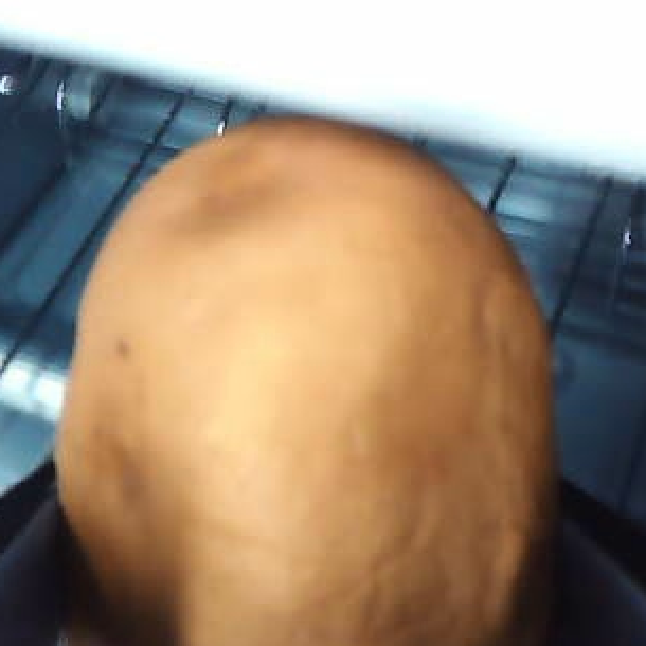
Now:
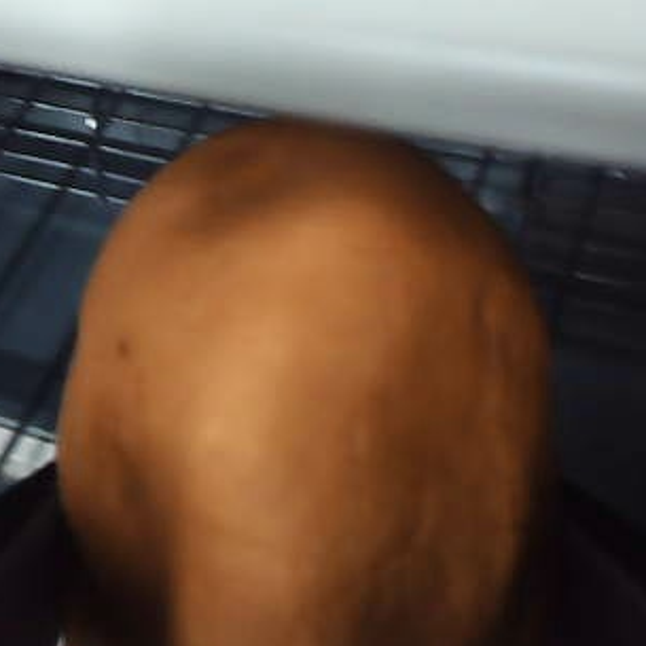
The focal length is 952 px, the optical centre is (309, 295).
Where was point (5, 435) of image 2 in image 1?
hidden
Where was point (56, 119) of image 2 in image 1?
[188, 127]
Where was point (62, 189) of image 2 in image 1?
hidden
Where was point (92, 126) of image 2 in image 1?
[223, 134]
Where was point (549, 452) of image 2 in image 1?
on the gripper
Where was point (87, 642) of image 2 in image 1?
on the gripper
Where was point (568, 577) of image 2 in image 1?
on the gripper
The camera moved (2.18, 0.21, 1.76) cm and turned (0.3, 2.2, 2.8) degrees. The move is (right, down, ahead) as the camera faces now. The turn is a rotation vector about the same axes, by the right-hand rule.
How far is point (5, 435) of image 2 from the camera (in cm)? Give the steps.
Same point in image 1: hidden, so can't triangulate
Estimated depth: about 22.1 cm
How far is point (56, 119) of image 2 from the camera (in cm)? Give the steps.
Same point in image 1: (188, 127)
Lens distortion: small
With the camera's turn undone = (188, 127) rotated by (-0.3, -2.2, -2.8) degrees = (143, 138)
Disparity in x = 143 - 56 = 87 px
Pixels from centre = 143 - 309 = -166 px
Depth = (focal length * move right - pixels from centre * move ahead) / disparity = (952 * 2.18 - (-166) * 1.76) / 87 = (2075.36 - (-292.16)) / 87 = 2367.52 / 87 = 27.2 cm
